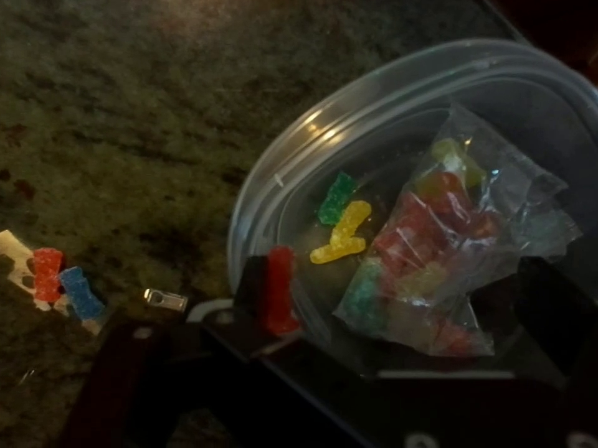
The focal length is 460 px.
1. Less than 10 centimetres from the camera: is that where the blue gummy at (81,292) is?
No.
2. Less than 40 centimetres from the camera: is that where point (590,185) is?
Yes.
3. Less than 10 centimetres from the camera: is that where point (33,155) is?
No.
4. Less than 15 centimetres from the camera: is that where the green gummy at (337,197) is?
No.
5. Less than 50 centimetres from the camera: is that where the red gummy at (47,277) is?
Yes.
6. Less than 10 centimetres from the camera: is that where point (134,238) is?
No.
